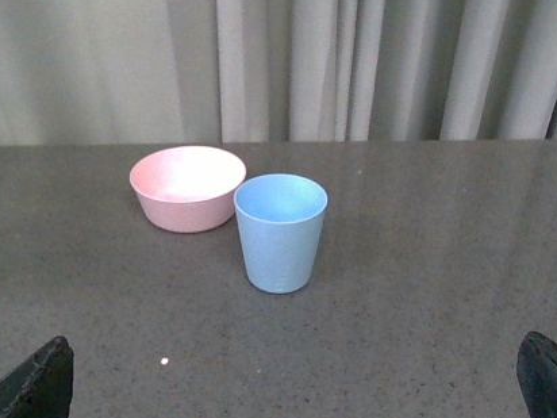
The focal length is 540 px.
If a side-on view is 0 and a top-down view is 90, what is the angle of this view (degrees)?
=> ~32 deg
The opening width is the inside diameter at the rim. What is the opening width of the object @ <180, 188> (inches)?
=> ~4 inches
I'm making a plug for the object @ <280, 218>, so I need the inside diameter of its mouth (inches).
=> ~3 inches
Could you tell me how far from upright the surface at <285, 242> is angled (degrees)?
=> ~8 deg
